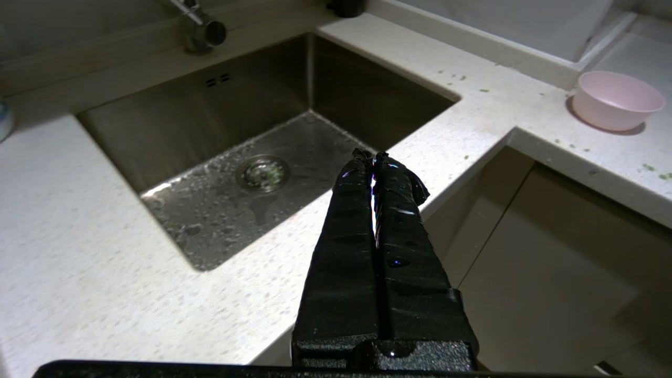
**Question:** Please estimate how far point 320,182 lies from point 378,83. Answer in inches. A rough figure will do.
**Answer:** 10 inches

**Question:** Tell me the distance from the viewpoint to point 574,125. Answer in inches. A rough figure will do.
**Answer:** 22 inches

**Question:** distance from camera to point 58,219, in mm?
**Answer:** 384 millimetres

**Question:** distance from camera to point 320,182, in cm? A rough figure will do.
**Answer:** 75 centimetres

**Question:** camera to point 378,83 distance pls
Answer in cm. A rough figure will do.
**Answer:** 72 centimetres

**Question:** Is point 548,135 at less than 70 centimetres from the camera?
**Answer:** Yes

